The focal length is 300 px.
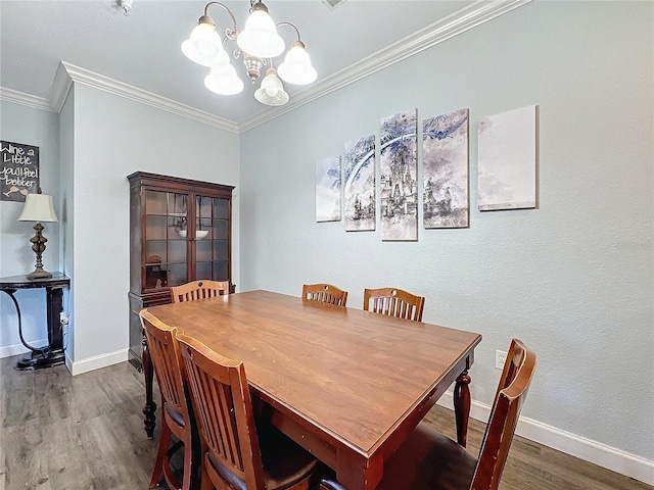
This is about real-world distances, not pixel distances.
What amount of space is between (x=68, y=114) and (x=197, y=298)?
227cm

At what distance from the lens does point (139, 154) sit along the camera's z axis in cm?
308

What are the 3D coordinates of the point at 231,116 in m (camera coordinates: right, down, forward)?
(-1.17, -1.57, 3.63)

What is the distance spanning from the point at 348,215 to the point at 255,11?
65.5 inches

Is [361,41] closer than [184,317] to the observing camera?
No

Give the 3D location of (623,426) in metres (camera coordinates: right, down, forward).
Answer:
(1.51, 0.93, 1.51)

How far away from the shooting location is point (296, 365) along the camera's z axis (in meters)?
1.06

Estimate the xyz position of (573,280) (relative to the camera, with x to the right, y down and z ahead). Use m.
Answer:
(1.36, 0.19, 1.64)

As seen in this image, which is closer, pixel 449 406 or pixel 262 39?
pixel 262 39

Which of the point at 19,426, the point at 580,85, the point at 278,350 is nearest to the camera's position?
the point at 278,350

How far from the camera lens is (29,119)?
308 cm

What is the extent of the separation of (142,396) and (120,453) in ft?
2.18

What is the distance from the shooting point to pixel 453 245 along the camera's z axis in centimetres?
206

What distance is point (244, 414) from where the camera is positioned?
816 mm

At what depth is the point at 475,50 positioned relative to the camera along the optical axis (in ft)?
6.42

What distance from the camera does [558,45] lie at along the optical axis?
65.6 inches

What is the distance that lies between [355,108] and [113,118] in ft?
7.69

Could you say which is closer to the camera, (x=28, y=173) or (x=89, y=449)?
(x=89, y=449)

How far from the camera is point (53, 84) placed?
2.83 metres

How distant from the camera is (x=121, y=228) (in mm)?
2947

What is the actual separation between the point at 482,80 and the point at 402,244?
3.99 ft

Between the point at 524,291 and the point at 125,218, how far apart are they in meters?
3.47

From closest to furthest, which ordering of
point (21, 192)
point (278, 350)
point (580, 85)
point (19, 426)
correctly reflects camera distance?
point (278, 350), point (580, 85), point (19, 426), point (21, 192)
